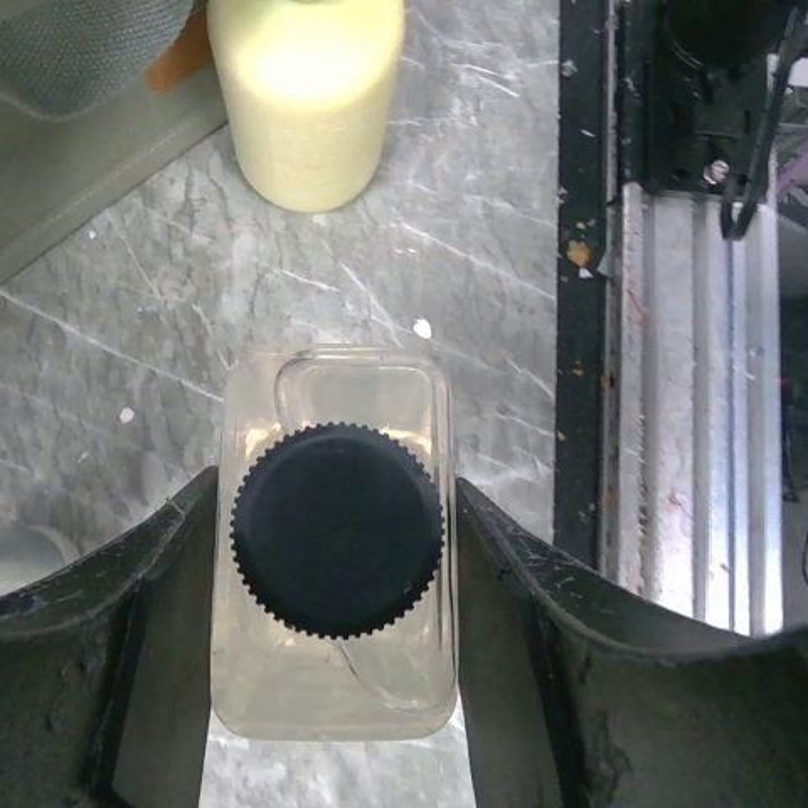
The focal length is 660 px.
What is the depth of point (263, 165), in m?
0.31
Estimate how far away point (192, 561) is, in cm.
11.1
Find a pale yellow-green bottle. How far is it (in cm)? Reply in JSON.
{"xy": [307, 66], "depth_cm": 24.0}
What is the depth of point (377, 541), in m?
0.11
